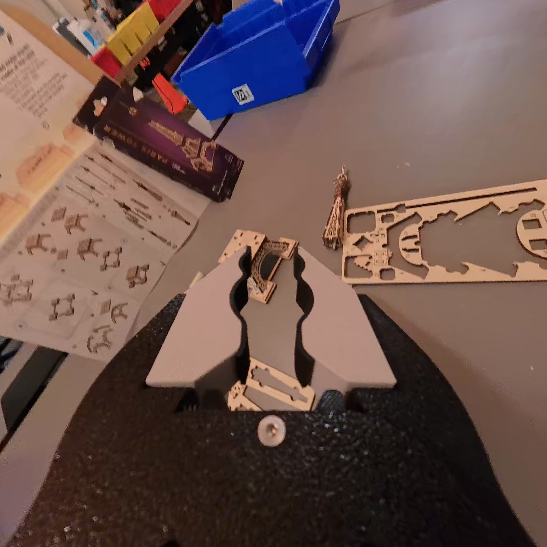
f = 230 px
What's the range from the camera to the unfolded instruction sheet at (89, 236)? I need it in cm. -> About 30.7 cm.
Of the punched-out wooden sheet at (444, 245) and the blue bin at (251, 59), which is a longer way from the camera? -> The blue bin.
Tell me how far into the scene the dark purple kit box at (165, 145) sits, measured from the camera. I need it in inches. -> About 13.4 in.
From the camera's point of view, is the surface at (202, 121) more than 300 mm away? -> Yes.
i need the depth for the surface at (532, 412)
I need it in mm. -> About 140 mm.
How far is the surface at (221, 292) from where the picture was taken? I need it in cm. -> About 9.6 cm.
